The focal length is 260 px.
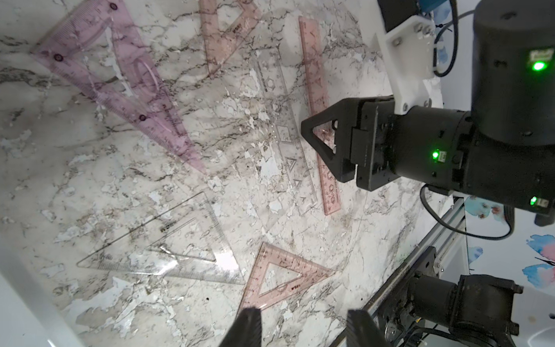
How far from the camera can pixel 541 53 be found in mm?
92

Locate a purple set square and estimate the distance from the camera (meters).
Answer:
[114,71], 0.184 meters

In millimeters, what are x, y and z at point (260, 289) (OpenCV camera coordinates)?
(-15, 103, 252)

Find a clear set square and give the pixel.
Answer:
(176,249)

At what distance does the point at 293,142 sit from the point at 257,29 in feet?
0.352

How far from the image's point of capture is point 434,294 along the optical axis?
0.380 metres

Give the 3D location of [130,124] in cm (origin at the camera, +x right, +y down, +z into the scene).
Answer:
(-9.9, -3.1, 18.9)

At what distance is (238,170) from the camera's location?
0.240m

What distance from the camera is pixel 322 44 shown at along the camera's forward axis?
12.01 inches

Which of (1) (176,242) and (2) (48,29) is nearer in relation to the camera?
(2) (48,29)

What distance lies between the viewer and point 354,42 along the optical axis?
13.52 inches

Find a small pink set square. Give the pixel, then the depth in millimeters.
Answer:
[282, 278], 270 millimeters

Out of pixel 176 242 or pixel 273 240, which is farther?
pixel 273 240

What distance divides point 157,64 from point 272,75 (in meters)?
0.102

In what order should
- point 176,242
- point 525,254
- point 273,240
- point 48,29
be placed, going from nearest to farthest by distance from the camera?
point 48,29, point 176,242, point 273,240, point 525,254

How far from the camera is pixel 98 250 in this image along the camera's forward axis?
0.179 metres

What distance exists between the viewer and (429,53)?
0.188 m

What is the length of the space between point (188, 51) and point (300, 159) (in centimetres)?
14.0

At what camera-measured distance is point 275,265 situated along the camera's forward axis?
0.865 ft

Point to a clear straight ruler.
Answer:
(286,127)

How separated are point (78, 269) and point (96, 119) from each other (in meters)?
0.087
